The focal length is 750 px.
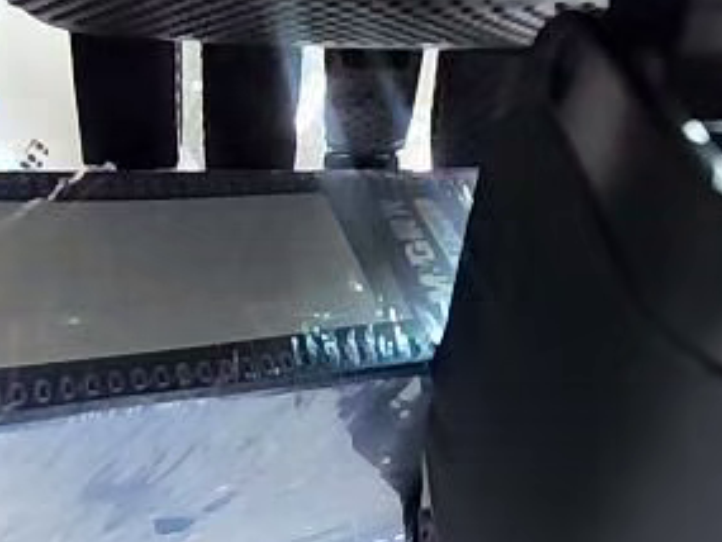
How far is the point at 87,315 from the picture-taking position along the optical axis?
7.6 centimetres

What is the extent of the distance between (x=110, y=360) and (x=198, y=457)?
0.013 meters

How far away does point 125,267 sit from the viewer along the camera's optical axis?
82 mm

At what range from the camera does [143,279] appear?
0.081 metres

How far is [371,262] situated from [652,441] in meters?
0.043

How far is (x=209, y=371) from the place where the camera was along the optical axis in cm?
7.4

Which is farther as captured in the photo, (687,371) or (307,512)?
(307,512)

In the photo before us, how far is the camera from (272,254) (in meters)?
0.087

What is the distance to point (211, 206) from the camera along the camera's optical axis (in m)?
0.092

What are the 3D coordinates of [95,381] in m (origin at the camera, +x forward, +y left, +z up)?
(0.071, 0.025, -0.010)

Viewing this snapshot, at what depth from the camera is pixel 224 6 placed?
0.069m

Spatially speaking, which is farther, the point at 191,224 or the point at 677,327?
the point at 191,224

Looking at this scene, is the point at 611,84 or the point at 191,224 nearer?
the point at 611,84

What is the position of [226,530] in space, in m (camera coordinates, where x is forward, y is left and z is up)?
(0.084, 0.015, -0.028)

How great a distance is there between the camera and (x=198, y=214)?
0.296 feet

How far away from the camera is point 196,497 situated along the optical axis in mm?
80

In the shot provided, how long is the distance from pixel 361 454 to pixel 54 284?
1.47 inches

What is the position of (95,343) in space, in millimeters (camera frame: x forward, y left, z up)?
(74, 26, -7)

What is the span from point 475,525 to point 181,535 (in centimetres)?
3.3

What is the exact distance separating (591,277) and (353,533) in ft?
0.168
